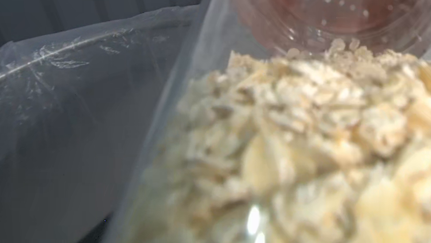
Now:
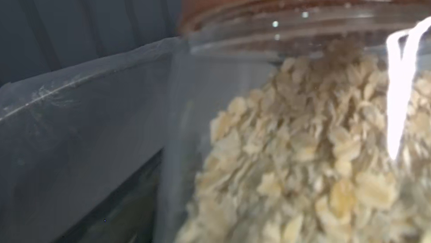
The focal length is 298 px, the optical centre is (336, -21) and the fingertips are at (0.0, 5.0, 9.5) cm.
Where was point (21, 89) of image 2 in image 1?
[23, 48]
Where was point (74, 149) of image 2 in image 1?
[75, 109]
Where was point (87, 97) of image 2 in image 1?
[87, 60]
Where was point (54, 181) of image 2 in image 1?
[56, 137]
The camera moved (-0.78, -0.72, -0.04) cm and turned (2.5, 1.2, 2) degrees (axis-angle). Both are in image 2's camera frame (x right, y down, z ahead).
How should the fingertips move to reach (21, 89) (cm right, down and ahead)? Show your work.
Same point in image 1: (23, 48)
Lens distortion: small, but non-square pixels can throw off triangulation
Estimated depth ≈ 18.4 cm
Right of the camera ≈ -19.5 cm
Down from the camera ≈ 6.4 cm
From the fingertips = (right, down, depth) - fingertips = (-19.5, 6.4, 18.4) - (0.0, 5.0, 9.5) = (-19.5, 1.4, 8.9) cm
Would the fingertips close on that exact spot? no
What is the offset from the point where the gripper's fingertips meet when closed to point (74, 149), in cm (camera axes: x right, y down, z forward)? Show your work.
Same point in image 1: (75, 109)
Lens distortion: small, but non-square pixels can throw off triangulation
Estimated depth ≈ 20.1 cm
Right of the camera ≈ -17.8 cm
Down from the camera ≈ 10.7 cm
From the fingertips = (right, down, depth) - fingertips = (-17.8, 10.7, 20.1) - (0.0, 5.0, 9.5) = (-17.8, 5.7, 10.6) cm
Would the fingertips close on that exact spot? no
